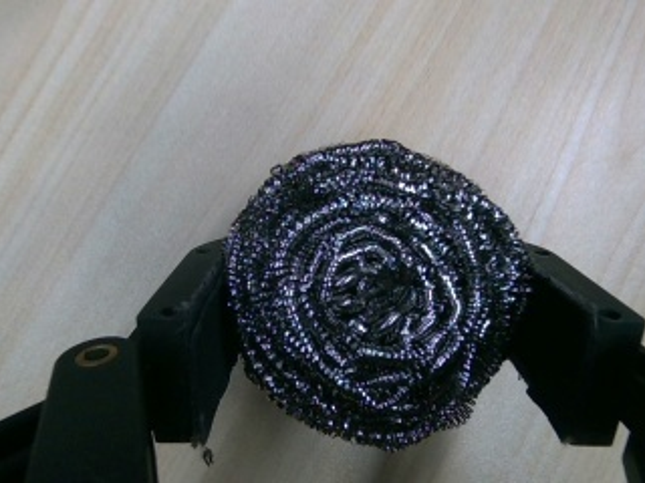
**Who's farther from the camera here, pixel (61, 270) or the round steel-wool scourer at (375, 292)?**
It would be pixel (61, 270).

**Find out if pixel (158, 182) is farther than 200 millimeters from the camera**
nope

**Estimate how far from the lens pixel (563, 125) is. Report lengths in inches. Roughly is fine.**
About 5 inches.

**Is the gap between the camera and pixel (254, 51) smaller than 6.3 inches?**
yep

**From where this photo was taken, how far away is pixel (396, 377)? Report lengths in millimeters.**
Depth: 74 millimeters.

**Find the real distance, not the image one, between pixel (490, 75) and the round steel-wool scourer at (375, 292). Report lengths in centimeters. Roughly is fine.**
About 8 centimeters, straight-line.

